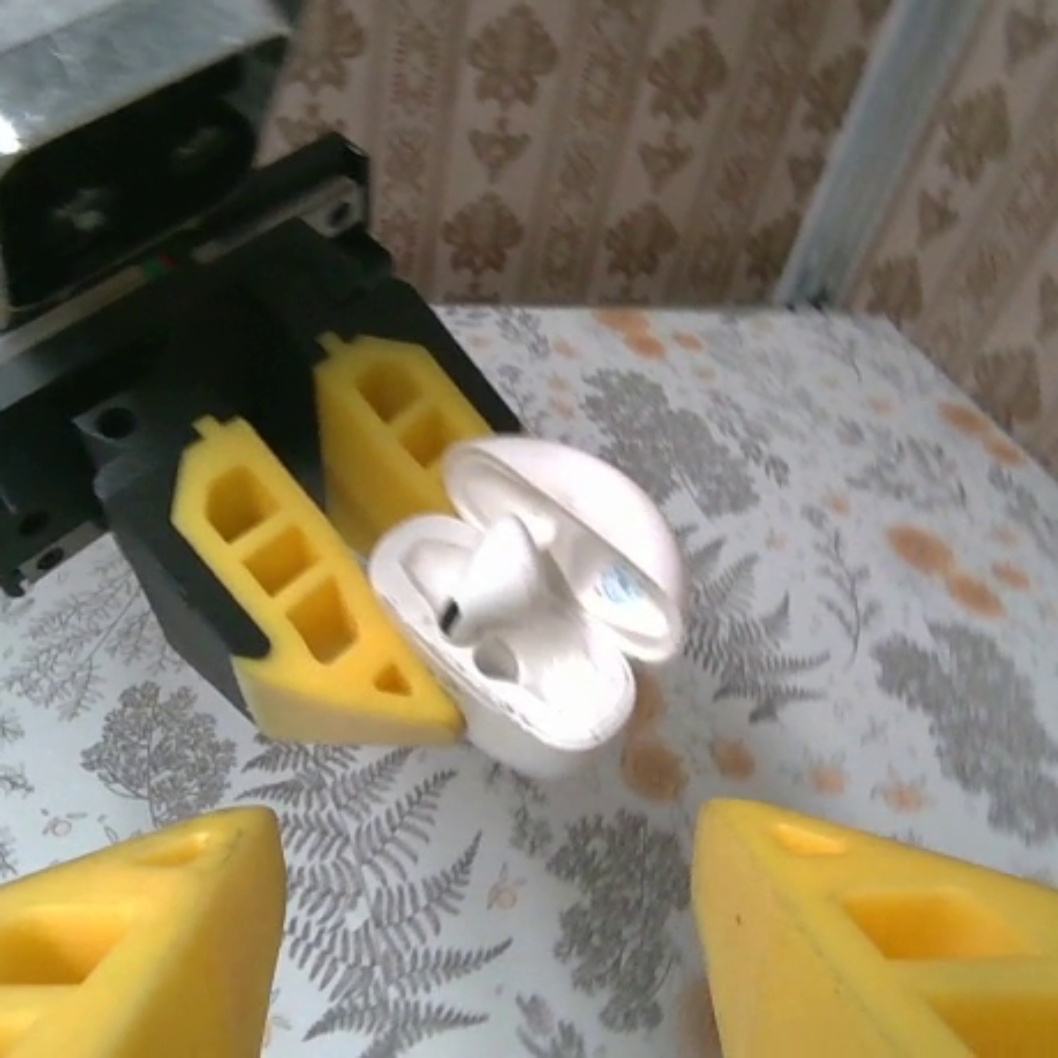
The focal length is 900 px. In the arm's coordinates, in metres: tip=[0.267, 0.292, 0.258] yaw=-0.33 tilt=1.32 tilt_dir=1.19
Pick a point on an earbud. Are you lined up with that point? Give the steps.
Earbud: at (505, 584)
Going straight down, the gripper lands: below the image
Error right in the image ~ 0.004 m
Error up in the image ~ 0.046 m
Image right, in the arm's axes = (cos(yaw), sin(yaw)) = (cos(-0.33), sin(-0.33)) = (0.946, -0.324)
Image up, in the arm's axes = (-sin(yaw), cos(yaw)) = (0.324, 0.946)
Move = error right * image right + error up * image up = 0.004 * (0.946, -0.324) + 0.046 * (0.324, 0.946) = (0.019, 0.042) m
Target = tip + move = (0.267, 0.292) + (0.019, 0.042) = (0.286, 0.334) m
Length of the move = sqrt(0.019**2 + 0.042**2) = 0.046 m
Lined up (within 0.02 m)? 0.046 >= 0.02, so no
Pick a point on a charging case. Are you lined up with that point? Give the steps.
Charging case: at (542, 688)
Going straight down, the gripper lands: below the image
Error right in the image ~ 0.012 m
Error up in the image ~ 0.039 m
Image right, in the arm's axes = (cos(yaw), sin(yaw)) = (cos(-0.33), sin(-0.33)) = (0.946, -0.324)
Image up, in the arm's axes = (-sin(yaw), cos(yaw)) = (0.324, 0.946)
Move = error right * image right + error up * image up = 0.012 * (0.946, -0.324) + 0.039 * (0.324, 0.946) = (0.024, 0.033) m
Target = tip + move = (0.267, 0.292) + (0.024, 0.033) = (0.291, 0.325) m
Length of the move = sqrt(0.024**2 + 0.033**2) = 0.041 m
Lined up (within 0.02 m)? 0.041 >= 0.02, so no
